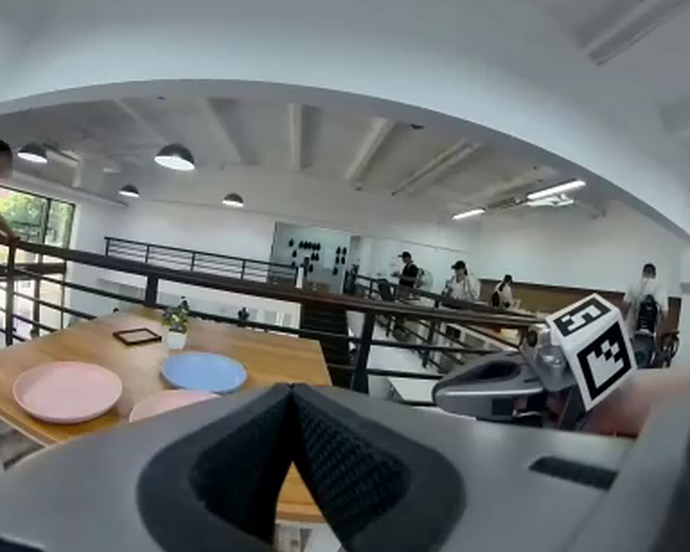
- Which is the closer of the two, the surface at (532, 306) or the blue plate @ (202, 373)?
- The blue plate @ (202, 373).
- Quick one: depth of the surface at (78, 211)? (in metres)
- 4.446 metres.
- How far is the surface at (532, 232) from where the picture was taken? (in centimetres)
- 556.2 centimetres.
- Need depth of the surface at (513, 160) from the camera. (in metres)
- 4.358 metres.
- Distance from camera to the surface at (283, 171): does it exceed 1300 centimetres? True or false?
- False.
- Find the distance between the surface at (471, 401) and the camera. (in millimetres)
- 245 millimetres.
